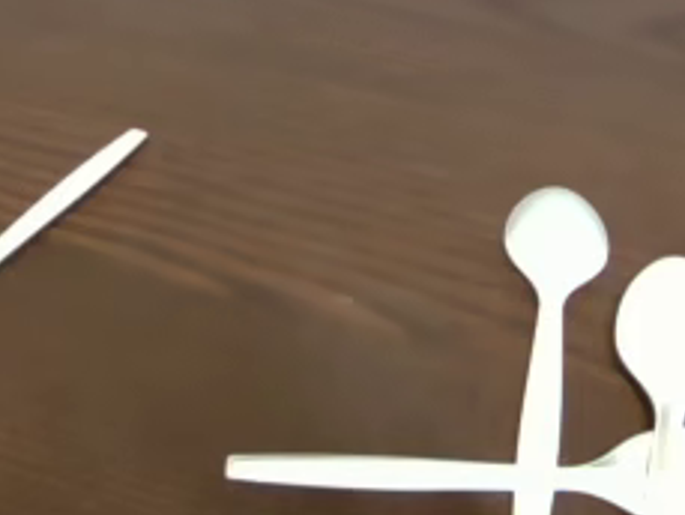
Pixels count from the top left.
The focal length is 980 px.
Input: Compute the norm of the vector from point x=384, y=136 to the crossed spoons at x=677, y=336. Use a full sentence.
Output: As the crow flies, point x=384, y=136 to the crossed spoons at x=677, y=336 is 0.144 m.
Input: Report the depth value at the crossed spoons at x=677, y=336. Use a full sentence.
Output: The camera's distance to the crossed spoons at x=677, y=336 comes out to 0.327 m.
Input: From where this photo was taken, how far away is point x=234, y=25? Tell me briefly.
Output: Measured from the camera, point x=234, y=25 is 0.469 m away.
